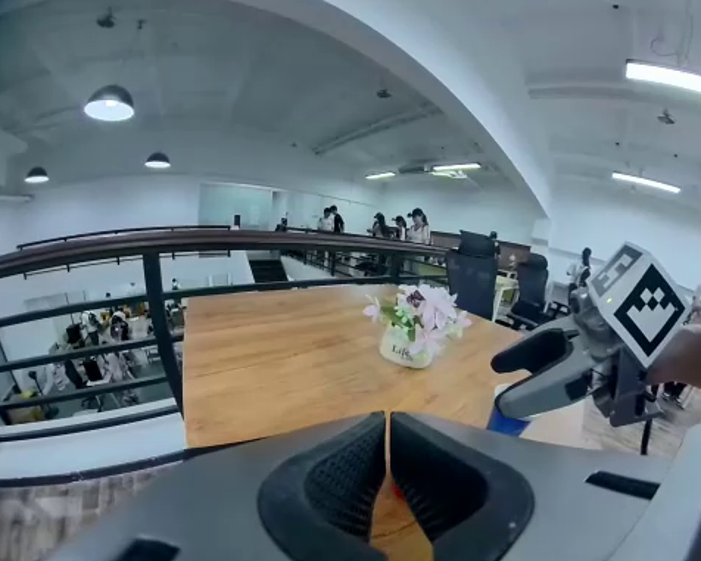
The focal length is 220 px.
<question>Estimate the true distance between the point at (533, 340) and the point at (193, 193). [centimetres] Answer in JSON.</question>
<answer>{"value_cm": 640.1}</answer>
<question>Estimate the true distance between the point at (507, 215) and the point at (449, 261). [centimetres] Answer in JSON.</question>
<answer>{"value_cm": 453.6}</answer>
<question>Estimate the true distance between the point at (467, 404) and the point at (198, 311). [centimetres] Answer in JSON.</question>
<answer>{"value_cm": 74.9}</answer>
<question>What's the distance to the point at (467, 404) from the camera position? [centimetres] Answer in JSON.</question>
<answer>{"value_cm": 33.3}</answer>
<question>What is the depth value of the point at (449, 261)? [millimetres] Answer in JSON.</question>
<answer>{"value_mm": 1371}</answer>
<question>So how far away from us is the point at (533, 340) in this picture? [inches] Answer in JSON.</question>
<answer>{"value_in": 7.9}</answer>
